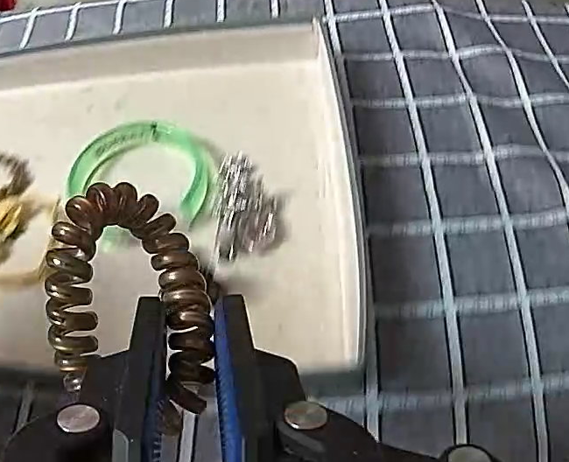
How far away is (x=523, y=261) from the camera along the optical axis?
0.843 ft

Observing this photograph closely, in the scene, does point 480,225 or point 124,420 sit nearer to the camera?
point 124,420

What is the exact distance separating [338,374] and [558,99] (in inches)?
9.20

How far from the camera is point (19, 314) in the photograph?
24.7 centimetres

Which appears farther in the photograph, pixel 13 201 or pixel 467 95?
pixel 467 95

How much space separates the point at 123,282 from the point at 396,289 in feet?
0.432

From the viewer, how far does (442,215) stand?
27.2 cm

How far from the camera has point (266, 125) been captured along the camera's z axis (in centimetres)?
30.7

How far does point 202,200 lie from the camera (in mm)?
270

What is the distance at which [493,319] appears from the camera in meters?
0.242

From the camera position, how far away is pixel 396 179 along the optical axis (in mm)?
285

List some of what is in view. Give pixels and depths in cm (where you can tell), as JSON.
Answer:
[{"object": "green bangle", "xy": [128, 141]}, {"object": "grey checked cloth", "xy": [551, 195], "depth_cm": 27.4}, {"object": "bronze spiral hair tie", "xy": [113, 226]}, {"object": "yellow cord bracelet", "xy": [12, 234]}]

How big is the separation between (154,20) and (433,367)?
0.301 m

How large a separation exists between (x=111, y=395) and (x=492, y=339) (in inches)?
7.86

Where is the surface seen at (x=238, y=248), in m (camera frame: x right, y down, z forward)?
(-0.022, 0.008, 0.264)

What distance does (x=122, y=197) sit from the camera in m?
0.123

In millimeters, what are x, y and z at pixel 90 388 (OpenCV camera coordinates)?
(-33, 28, 87)

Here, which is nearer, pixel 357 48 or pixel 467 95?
pixel 467 95
